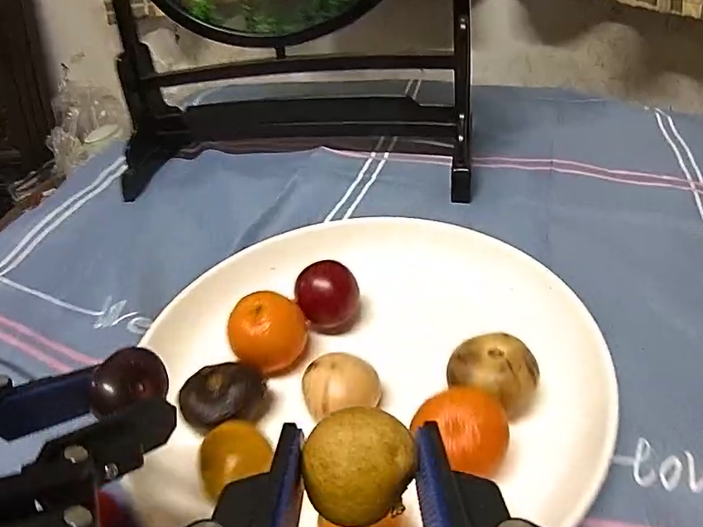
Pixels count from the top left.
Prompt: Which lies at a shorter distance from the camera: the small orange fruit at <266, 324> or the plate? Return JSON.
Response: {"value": "small orange fruit"}

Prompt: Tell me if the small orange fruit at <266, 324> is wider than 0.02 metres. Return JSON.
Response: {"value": true}

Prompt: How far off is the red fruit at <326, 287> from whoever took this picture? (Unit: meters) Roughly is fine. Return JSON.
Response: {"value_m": 0.29}

